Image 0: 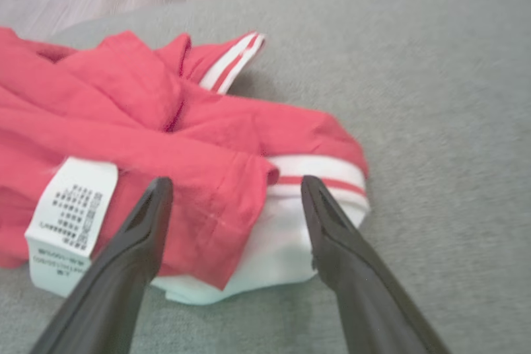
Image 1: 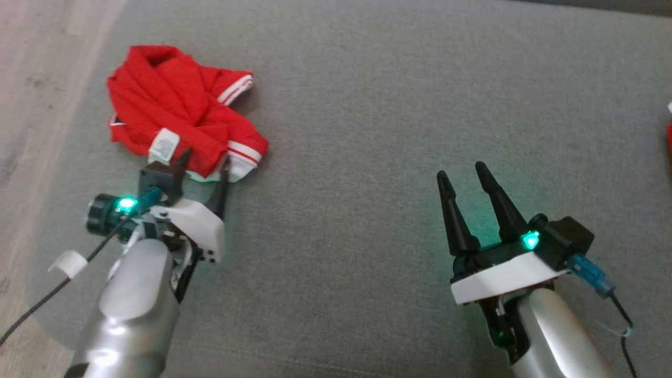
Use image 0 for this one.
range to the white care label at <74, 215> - 0.11 m
